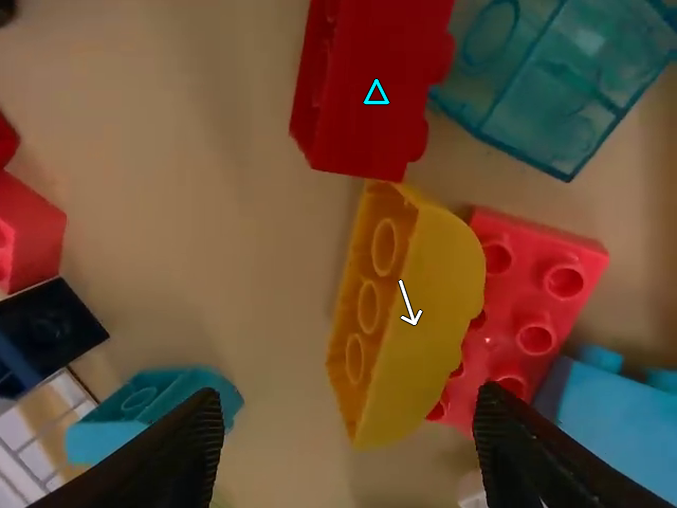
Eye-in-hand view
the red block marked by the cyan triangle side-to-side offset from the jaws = 0.5 cm right
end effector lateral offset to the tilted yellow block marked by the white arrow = 1.3 cm right
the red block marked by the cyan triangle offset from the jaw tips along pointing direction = 0.9 cm
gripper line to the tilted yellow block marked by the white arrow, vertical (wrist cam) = 2.3 cm up
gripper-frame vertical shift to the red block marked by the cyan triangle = 6.7 cm up
